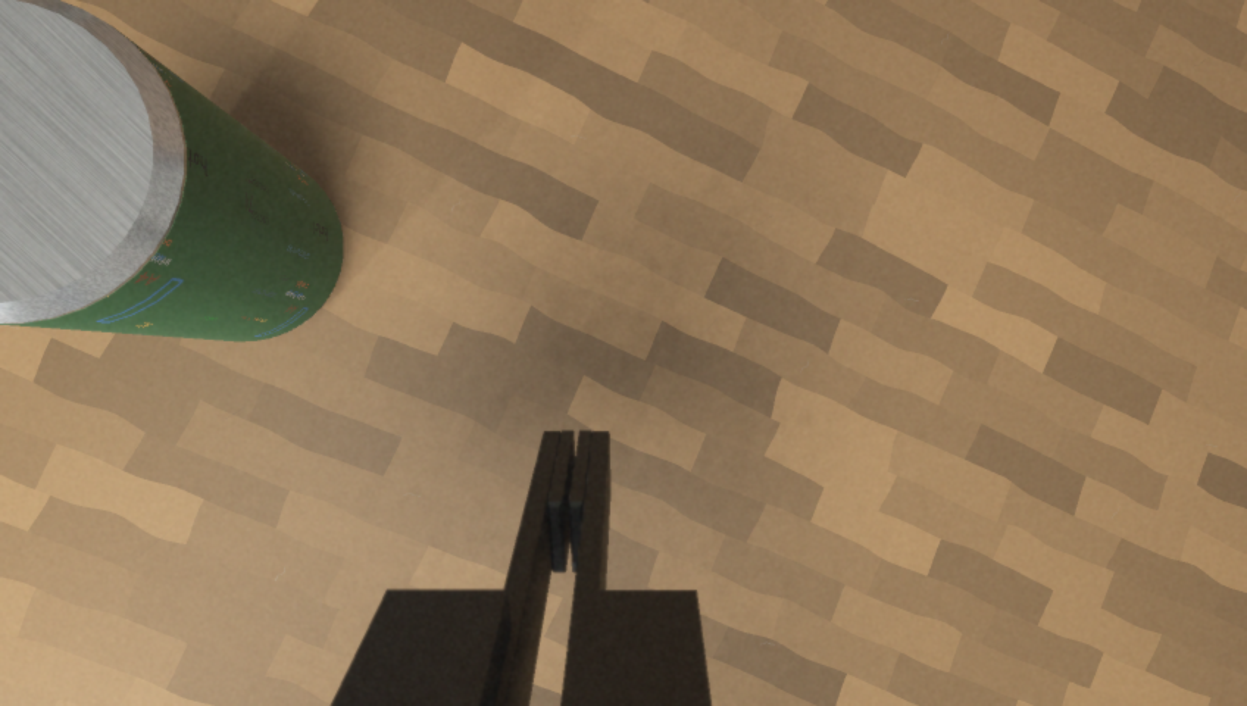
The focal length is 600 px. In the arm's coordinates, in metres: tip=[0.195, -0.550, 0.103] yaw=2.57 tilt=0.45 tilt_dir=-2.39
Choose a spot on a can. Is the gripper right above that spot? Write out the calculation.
Can: pixel (144, 196)
Going straight down, the gripper lands at: (567, 407)
Gap right in the image ≈ -0.094 m
Gap up in the image ≈ 0.054 m
Image right, in the arm's axes = (cos(yaw), sin(yaw)) = (cos(2.57), sin(2.57)) = (-0.841, 0.541)
Image up, in the arm's axes = (-sin(yaw), cos(yaw)) = (-0.541, -0.841)
Move = gap right * image right + gap up * image up = -0.094 * (-0.841, 0.541) + 0.054 * (-0.541, -0.841) = (0.050, -0.096) m
New position = tip + move = (0.195, -0.550) + (0.050, -0.096) = (0.245, -0.646) m
Distance to move = sqrt(0.050^2 + (-0.096)^2) = 0.108 m
Lined up (within 0.02 m)? 0.108 >= 0.02, so no
